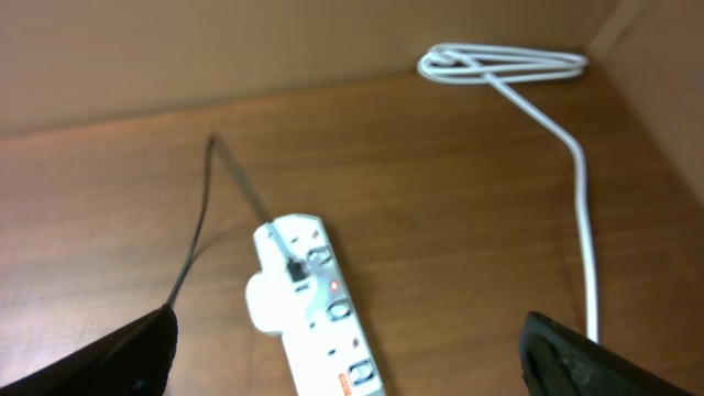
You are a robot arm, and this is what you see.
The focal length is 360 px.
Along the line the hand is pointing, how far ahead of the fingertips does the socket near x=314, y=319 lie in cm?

The socket near x=314, y=319 is 16.5 cm ahead.

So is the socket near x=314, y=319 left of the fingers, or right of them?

Left, no doubt.

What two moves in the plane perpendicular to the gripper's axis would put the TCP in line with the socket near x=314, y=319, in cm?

It's 3.1 cm to the left and 15.4 cm down in the gripper's frame.

